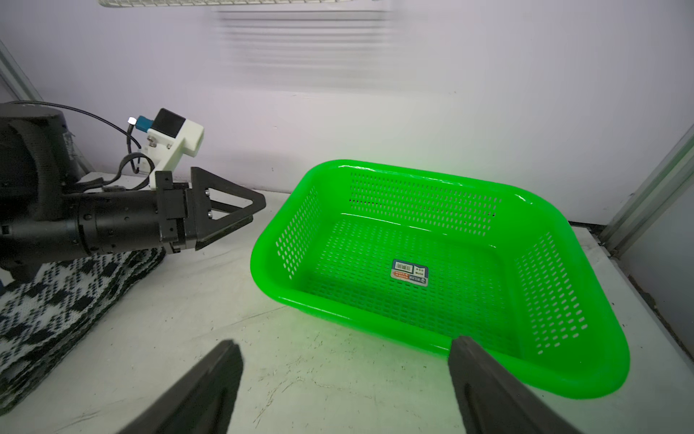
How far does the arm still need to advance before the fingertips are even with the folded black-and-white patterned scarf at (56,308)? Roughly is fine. Around 16 cm.
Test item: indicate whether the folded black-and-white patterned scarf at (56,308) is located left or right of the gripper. Left.
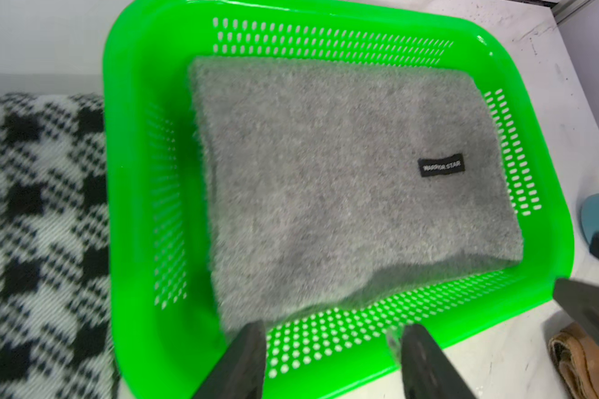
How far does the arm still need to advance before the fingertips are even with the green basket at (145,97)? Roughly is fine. Around 14 cm.
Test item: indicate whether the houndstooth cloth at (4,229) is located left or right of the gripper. Left.
